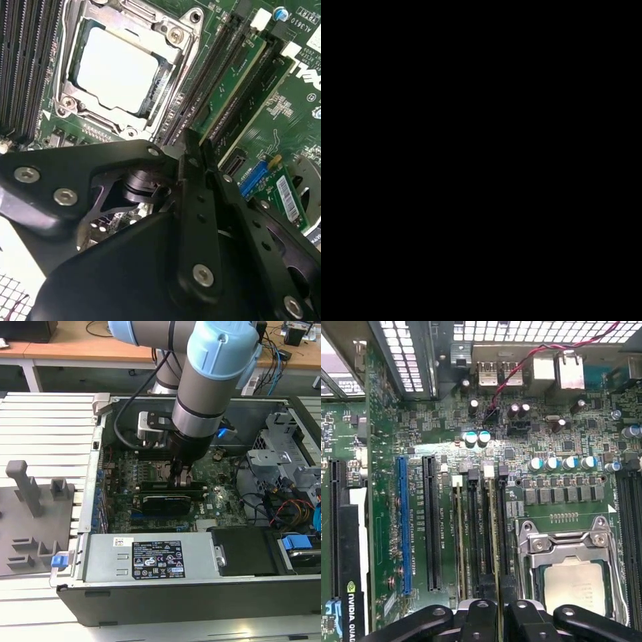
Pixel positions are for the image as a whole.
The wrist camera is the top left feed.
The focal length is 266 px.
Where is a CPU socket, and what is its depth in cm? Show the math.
Position in the image: (119, 66)
Edges: (60, 60), (185, 76)
Size in the image = sqrt((185 - 60)^2 + (76 - 60)^2) = 126 px
Physical size: about 7.8 cm
Depth = focal length * physical size / size in the image = 266 * 7.8 / 126 = 16.5 cm
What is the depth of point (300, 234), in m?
0.111
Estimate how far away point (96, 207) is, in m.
0.095
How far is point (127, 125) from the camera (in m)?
0.181
